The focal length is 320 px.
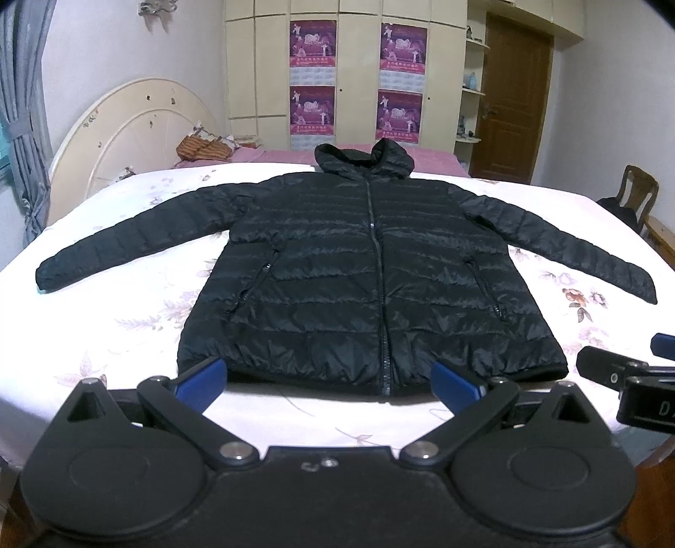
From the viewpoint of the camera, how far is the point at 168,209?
58.2cm

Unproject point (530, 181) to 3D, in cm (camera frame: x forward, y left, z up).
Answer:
(289.3, -216.0, 123.9)

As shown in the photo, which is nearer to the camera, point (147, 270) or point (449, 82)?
point (147, 270)

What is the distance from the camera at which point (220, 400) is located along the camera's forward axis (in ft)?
0.978

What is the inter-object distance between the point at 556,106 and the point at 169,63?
3460mm

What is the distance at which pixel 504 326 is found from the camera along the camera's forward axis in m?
0.365

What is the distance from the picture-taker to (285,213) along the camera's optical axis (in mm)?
568

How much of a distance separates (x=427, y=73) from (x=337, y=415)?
2.646 meters

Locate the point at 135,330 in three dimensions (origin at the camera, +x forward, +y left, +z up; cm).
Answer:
(36.7, 27.5, -5.3)

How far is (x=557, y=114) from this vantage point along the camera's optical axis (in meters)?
2.281

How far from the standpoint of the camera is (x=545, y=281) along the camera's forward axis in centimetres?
47.6

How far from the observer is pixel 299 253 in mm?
477

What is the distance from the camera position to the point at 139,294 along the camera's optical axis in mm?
423

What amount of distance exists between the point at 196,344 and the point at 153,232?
33.8 centimetres

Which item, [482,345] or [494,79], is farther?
[494,79]

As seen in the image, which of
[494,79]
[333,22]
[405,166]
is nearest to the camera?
[405,166]

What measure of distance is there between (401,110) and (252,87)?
122.4cm

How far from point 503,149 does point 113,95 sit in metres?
3.303

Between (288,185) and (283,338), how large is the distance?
44.7cm

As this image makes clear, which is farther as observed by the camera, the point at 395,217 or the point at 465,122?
the point at 465,122

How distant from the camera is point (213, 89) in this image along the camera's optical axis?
6.160 feet

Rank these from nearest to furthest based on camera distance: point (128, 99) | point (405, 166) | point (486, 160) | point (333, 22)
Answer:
point (405, 166), point (128, 99), point (333, 22), point (486, 160)

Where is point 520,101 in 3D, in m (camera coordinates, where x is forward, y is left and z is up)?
(2.361, -1.851, 1.925)
